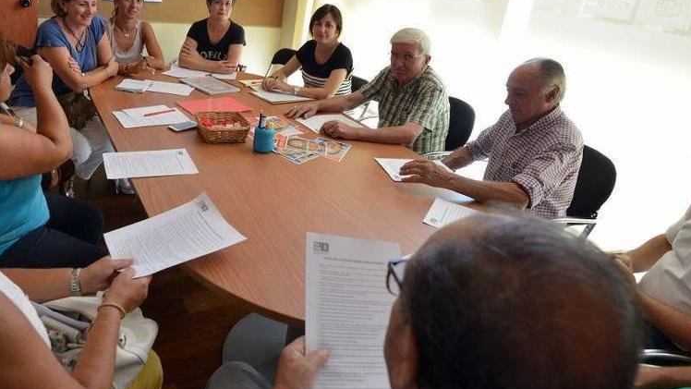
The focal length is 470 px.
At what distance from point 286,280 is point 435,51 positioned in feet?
9.24

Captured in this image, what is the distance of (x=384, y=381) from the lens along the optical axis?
3.00ft

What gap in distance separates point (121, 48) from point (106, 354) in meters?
2.83

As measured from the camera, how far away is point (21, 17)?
3.63 meters

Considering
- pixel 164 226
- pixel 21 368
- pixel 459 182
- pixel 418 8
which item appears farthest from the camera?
pixel 418 8

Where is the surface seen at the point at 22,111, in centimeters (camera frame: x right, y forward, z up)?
(-180, 262, 46)

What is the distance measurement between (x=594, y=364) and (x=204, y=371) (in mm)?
1739

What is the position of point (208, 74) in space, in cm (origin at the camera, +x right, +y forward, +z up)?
(-93, 320, 81)

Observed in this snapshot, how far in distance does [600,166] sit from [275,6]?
384 cm

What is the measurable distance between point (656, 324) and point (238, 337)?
156 cm

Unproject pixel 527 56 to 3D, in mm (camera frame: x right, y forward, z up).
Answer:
(1131, 2914, 853)

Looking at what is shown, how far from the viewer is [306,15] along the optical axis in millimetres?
4788

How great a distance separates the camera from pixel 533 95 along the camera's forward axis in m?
1.89

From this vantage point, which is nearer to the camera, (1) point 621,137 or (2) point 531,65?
(2) point 531,65

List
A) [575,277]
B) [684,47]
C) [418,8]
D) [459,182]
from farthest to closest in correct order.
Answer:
[418,8] > [684,47] > [459,182] > [575,277]

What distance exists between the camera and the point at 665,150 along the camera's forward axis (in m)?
2.35

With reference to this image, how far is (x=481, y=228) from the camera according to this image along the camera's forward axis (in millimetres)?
541

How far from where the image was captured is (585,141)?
270 centimetres

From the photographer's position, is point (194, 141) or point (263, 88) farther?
point (263, 88)

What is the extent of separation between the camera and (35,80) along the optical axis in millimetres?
1693

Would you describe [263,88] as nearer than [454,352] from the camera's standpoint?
No

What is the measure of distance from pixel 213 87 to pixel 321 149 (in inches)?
43.4

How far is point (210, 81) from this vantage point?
117 inches
